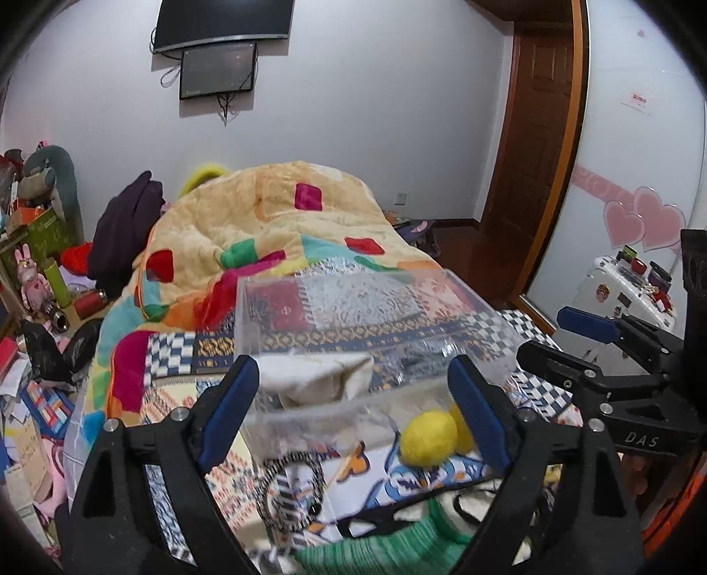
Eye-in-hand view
Question: Looking at this photo, is the wooden door at (539,146) or the spot at pixel (191,329) farther from where the picture was taken?
Answer: The wooden door at (539,146) sits farther back.

Question: How far away does the cream cloth at (318,380) sit from the point where this was shot?
Answer: Somewhere near 18.5 centimeters.

Question: Taking depth into account, what's the distance between the cream cloth at (318,380) and the yellow ball at (428,438)?
Answer: They're about 9.2 centimeters apart.

Question: Is the colourful quilt at (274,230) nearer to the point the photo was taken from than the yellow ball at (428,438)?
Answer: No.

